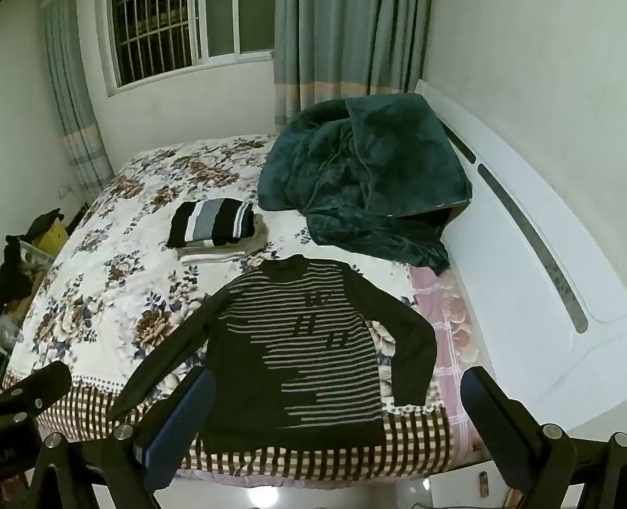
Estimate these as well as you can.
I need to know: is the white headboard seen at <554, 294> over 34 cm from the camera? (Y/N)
Y.
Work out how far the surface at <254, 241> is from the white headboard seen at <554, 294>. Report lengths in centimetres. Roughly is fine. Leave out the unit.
92
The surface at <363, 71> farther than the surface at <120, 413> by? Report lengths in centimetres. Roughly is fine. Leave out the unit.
88
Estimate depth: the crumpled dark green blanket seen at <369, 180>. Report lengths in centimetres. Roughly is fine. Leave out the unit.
106
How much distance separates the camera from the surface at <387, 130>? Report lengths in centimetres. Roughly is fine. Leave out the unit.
103
